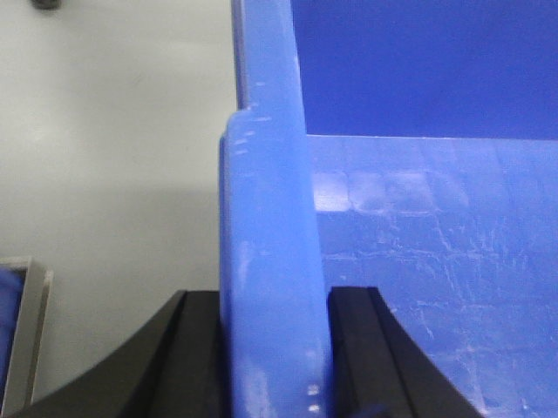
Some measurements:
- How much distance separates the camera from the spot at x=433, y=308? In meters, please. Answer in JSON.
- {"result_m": 0.284}
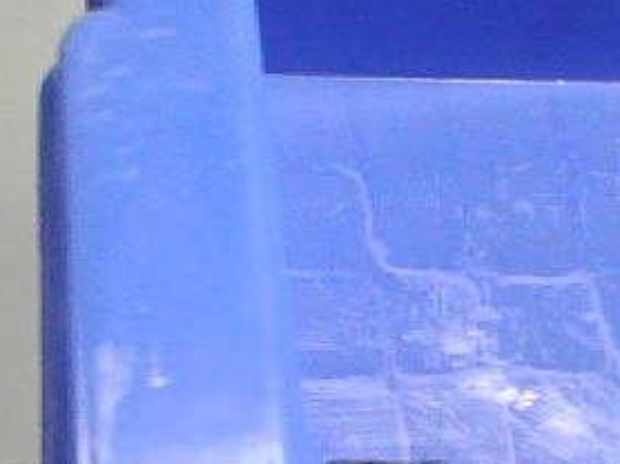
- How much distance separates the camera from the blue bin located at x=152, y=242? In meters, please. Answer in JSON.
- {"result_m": 0.107}
